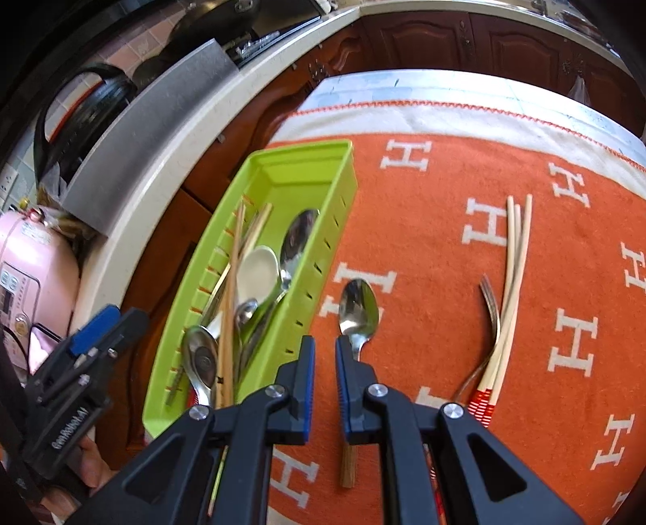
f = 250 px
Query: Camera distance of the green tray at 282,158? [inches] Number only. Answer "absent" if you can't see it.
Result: 8.9
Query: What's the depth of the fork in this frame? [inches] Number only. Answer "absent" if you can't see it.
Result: 5.4
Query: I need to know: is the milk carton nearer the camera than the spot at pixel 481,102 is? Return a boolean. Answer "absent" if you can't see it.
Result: absent
